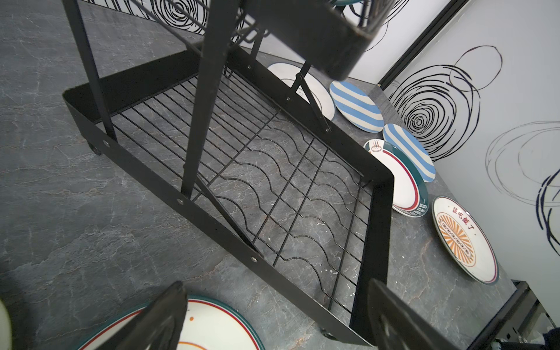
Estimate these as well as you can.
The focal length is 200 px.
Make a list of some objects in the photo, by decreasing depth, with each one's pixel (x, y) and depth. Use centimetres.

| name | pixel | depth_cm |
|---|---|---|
| blue white striped plate | [397, 136] | 60.5 |
| blue white striped plate | [354, 104] | 59.2 |
| white plate with orange pattern | [460, 234] | 49.6 |
| white plate with green rim | [410, 199] | 47.0 |
| black metal dish rack | [234, 149] | 32.1 |
| white plate with orange pattern | [209, 323] | 19.8 |

